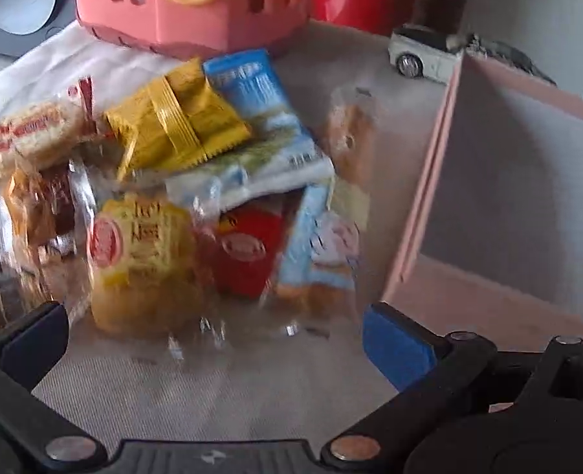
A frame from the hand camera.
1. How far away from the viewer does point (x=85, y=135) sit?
The camera's distance to point (x=85, y=135) comes out to 251 millimetres.
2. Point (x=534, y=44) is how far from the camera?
Along the camera's viewing axis, point (x=534, y=44) is 1212 millimetres out.
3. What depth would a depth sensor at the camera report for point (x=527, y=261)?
From where the picture was taken, point (x=527, y=261) is about 272 millimetres away.
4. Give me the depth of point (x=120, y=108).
Along the camera's viewing axis, point (x=120, y=108) is 284 millimetres out.
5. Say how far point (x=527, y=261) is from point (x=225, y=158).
The Euclidean distance from point (x=527, y=261) to point (x=225, y=158) measures 192 millimetres.
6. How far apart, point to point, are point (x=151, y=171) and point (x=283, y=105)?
The actual distance between point (x=151, y=171) and point (x=283, y=105) is close to 90 millimetres.
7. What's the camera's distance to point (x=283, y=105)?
Point (x=283, y=105) is at a depth of 285 millimetres.
